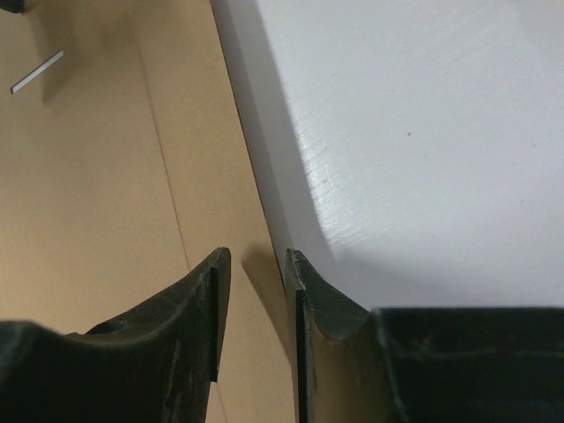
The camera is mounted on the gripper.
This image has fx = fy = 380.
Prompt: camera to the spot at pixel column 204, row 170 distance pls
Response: About 18.0 centimeters

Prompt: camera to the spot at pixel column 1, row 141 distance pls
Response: About 25.6 centimeters

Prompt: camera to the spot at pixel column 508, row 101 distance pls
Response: About 12.3 centimeters

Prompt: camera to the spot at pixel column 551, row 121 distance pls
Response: About 11.9 centimeters

